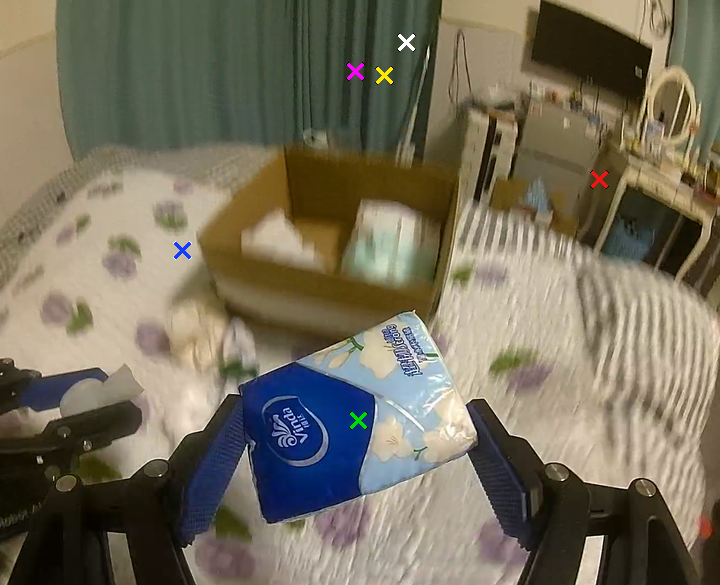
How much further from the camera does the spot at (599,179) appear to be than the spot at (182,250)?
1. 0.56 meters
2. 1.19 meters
2. 1.19 meters
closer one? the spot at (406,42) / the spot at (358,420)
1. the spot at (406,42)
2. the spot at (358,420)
2. the spot at (358,420)
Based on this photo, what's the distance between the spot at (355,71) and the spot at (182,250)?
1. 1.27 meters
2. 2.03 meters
2. 2.03 meters
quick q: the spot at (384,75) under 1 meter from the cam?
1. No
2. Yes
1. No
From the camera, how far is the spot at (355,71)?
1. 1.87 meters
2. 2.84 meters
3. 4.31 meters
1. 1.87 meters
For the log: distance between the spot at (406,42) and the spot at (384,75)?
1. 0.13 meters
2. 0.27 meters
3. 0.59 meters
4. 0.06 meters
2. 0.27 meters
